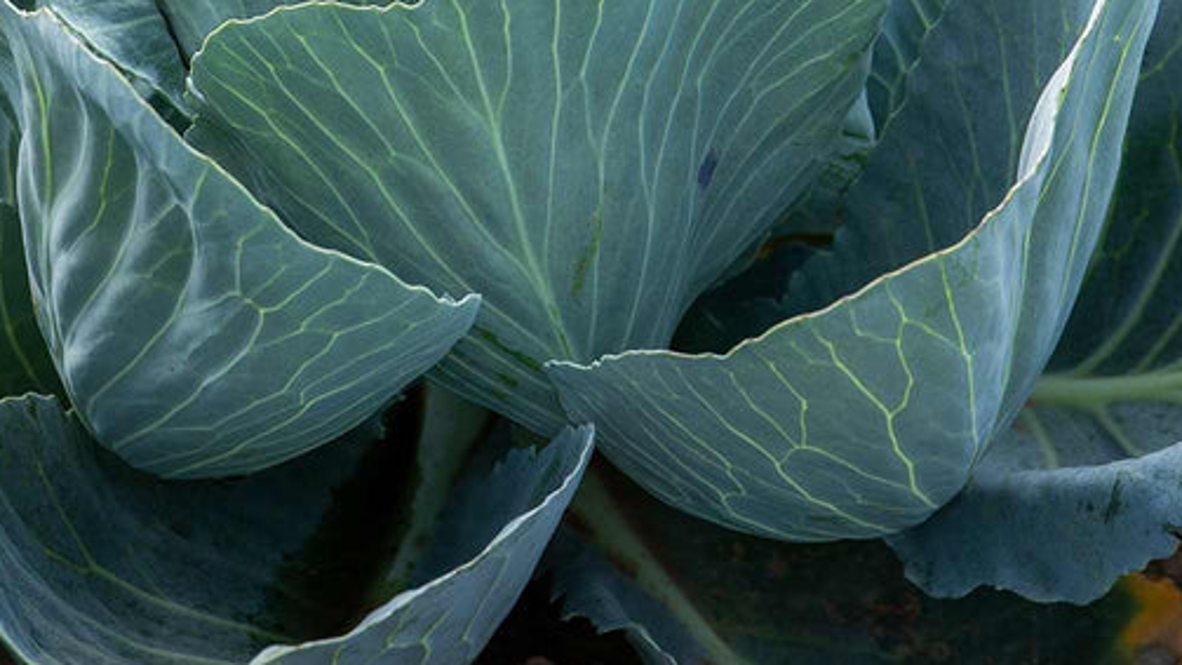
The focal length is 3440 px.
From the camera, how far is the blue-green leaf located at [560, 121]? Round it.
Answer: 0.85 m
